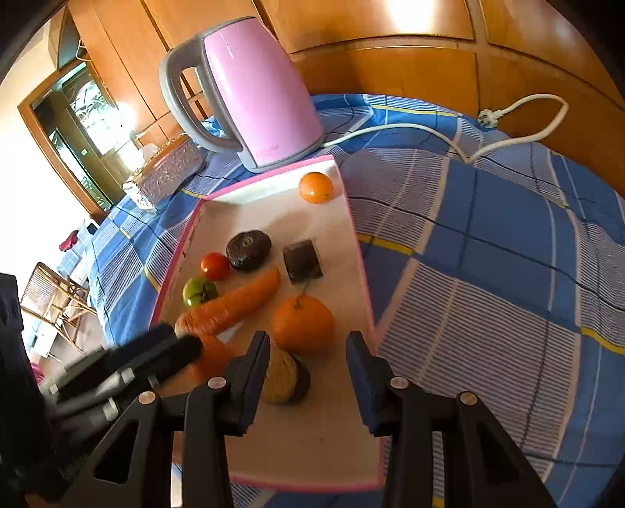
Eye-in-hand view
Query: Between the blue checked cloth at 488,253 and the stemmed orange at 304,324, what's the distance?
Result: around 164mm
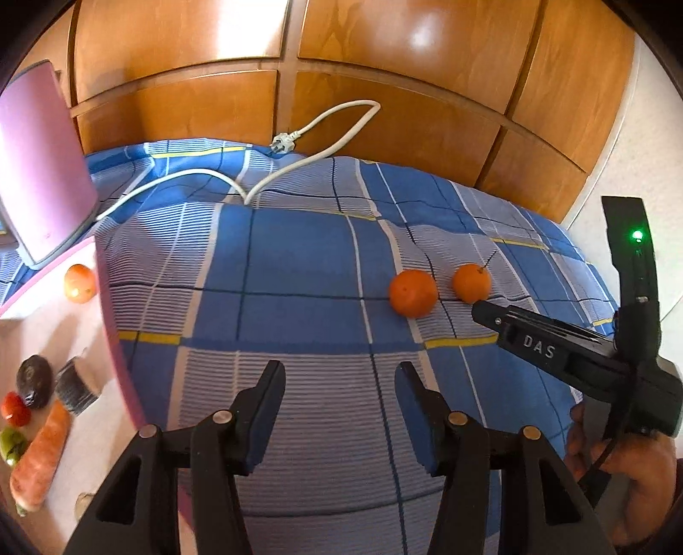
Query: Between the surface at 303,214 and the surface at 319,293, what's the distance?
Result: around 93mm
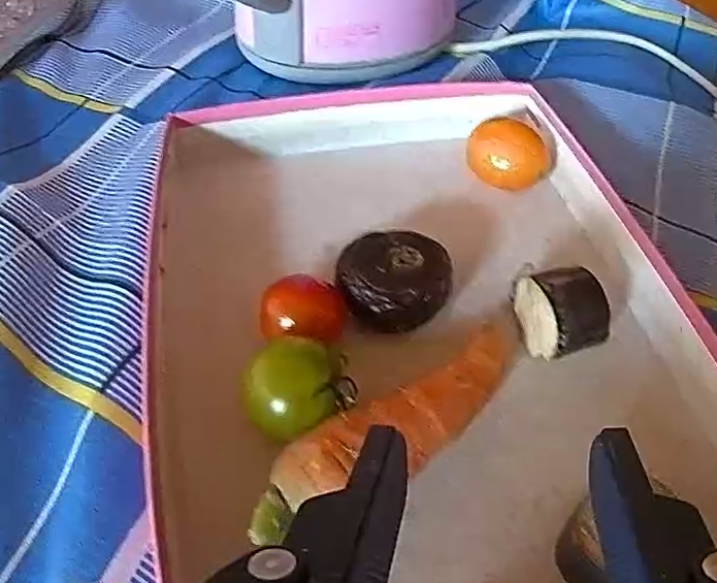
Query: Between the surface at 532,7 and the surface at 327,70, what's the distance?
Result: around 200mm
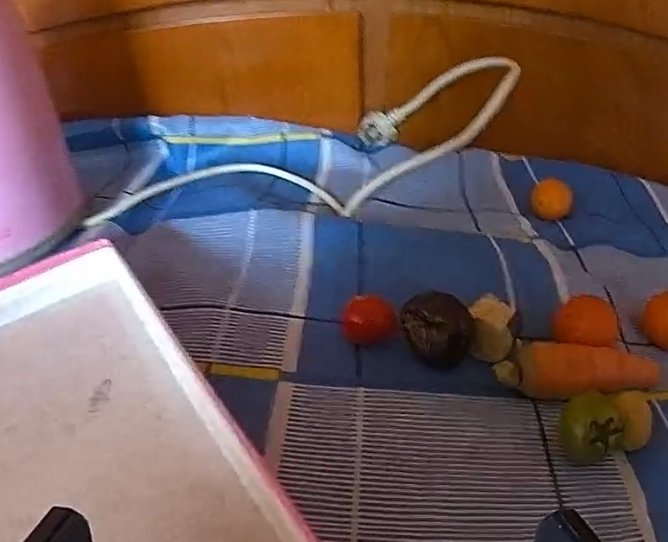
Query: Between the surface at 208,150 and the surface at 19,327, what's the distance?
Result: around 271mm
